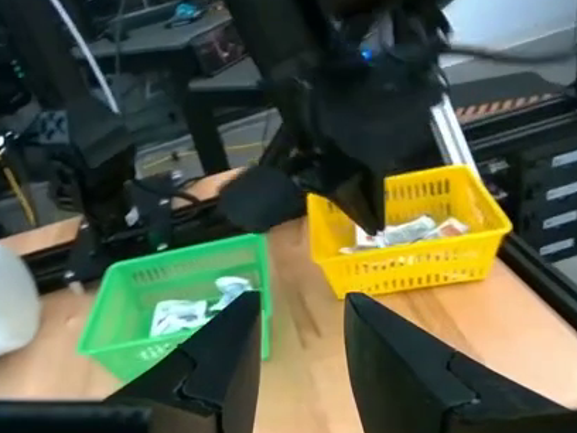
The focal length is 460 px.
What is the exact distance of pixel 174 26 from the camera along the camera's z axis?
39.55 inches

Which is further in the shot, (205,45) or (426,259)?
(205,45)

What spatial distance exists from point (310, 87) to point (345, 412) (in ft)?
0.706

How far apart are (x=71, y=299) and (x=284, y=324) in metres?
0.254

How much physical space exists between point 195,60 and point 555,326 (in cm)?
77.5

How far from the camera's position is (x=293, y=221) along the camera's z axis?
53.3 centimetres

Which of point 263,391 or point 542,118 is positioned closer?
point 263,391

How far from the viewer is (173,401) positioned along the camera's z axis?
0.188 ft

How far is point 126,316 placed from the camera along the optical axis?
40.7cm

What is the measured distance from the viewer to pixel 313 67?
0.284 metres

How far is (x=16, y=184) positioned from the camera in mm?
2444

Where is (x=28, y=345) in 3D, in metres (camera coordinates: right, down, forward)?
(-0.259, 0.129, 0.436)

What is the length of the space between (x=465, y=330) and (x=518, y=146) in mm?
286

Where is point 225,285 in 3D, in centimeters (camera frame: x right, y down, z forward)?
(-5.8, 6.3, 41.7)

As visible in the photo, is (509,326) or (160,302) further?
(160,302)

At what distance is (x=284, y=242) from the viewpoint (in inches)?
19.63

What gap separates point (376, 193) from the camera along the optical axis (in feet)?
1.115

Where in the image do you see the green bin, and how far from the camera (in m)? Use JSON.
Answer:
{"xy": [185, 313], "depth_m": 0.413}
